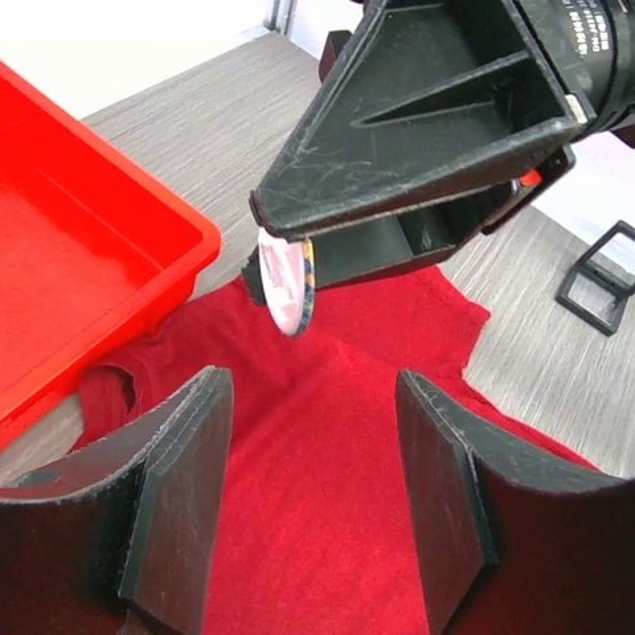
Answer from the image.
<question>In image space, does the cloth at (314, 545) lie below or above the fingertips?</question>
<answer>below</answer>
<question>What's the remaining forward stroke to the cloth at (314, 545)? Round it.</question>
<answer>3 cm</answer>
